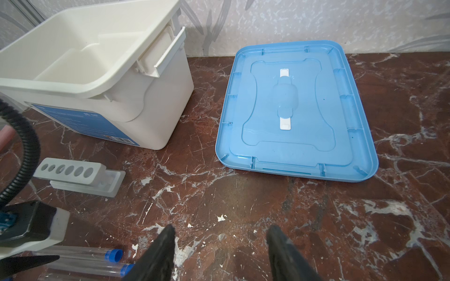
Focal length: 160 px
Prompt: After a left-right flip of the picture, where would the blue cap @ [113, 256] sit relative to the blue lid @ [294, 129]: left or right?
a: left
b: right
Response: b: right

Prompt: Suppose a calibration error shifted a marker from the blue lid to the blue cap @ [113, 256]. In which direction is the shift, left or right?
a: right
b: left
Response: b: left

